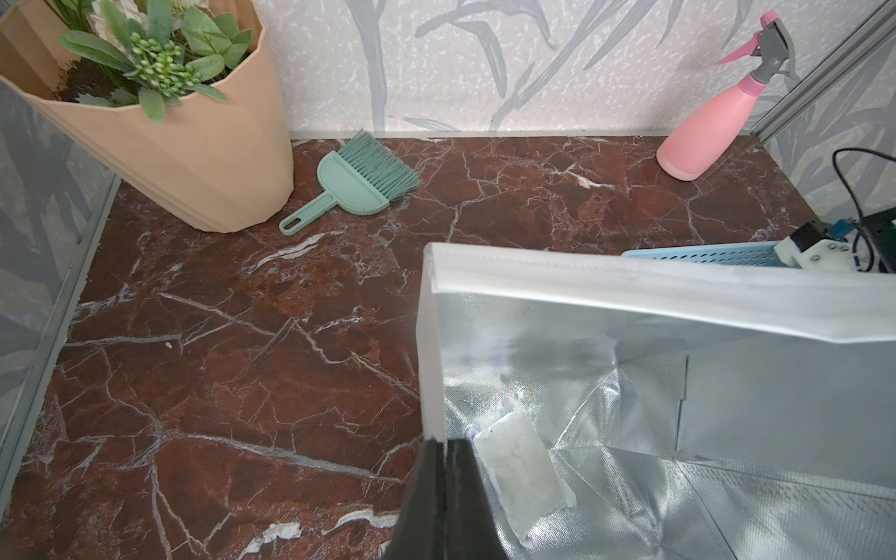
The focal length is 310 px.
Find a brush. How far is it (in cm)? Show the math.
Pixel: (365, 178)
Opposite edges: (284, 234), (393, 155)
Apparent size = √((393 - 284)² + (234 - 155)²) = 135 px
Physical size ≈ 18.9 cm
Distance from the camera = focal length · physical size / apparent size = 310 · 18.9 / 135 = 43.4 cm
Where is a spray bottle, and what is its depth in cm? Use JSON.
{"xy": [701, 138], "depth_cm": 50.5}
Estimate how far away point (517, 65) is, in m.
0.488
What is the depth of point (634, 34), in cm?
48.0
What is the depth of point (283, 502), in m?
0.290
